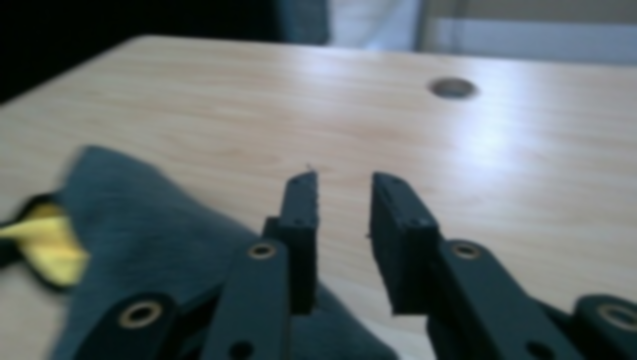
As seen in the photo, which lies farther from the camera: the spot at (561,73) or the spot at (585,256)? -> The spot at (561,73).
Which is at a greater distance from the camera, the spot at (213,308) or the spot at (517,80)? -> The spot at (517,80).
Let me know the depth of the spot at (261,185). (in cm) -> 27.5 centimetres.
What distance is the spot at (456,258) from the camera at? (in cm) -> 6.8 centimetres.
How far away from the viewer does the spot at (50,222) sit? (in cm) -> 23.9 centimetres.
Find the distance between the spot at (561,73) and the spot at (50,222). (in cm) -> 50.5 centimetres.
